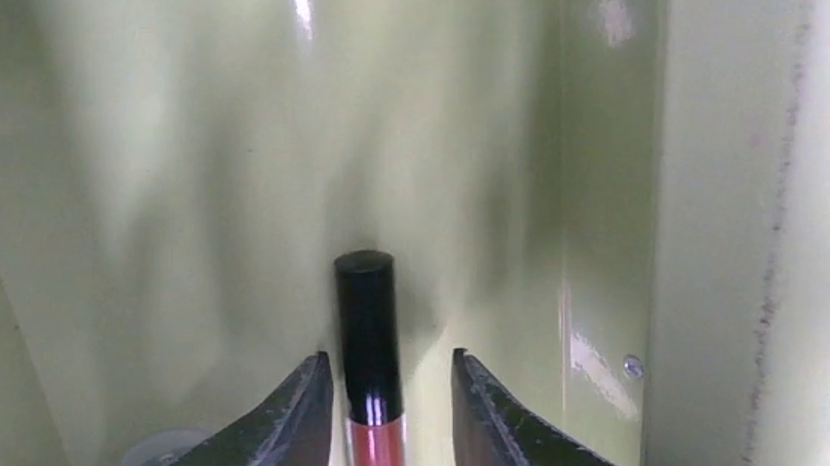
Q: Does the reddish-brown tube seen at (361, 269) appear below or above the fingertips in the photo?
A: above
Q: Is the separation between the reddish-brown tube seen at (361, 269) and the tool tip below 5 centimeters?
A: yes
